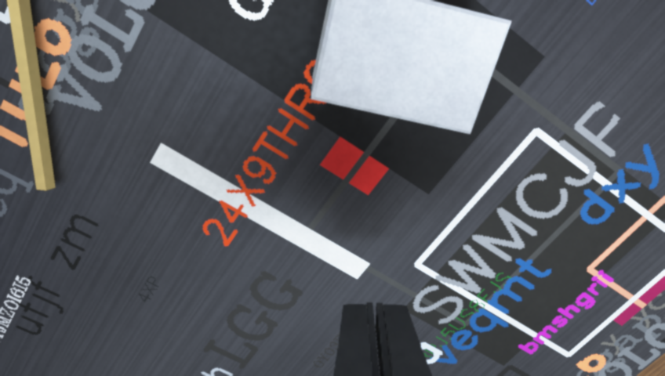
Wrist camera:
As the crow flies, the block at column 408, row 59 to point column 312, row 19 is 37 mm.
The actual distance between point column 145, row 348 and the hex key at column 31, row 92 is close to 98 mm.
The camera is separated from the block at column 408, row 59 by 98 mm.
